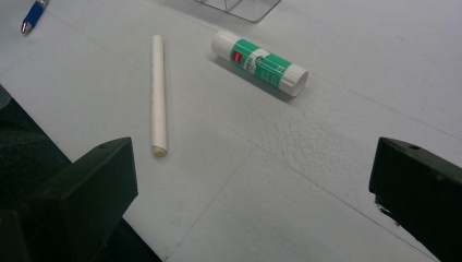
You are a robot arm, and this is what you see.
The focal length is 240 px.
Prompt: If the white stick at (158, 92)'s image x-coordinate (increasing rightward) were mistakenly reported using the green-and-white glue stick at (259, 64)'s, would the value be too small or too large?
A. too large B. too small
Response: A

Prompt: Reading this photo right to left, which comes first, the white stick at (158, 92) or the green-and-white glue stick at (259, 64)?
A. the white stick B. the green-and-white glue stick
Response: B

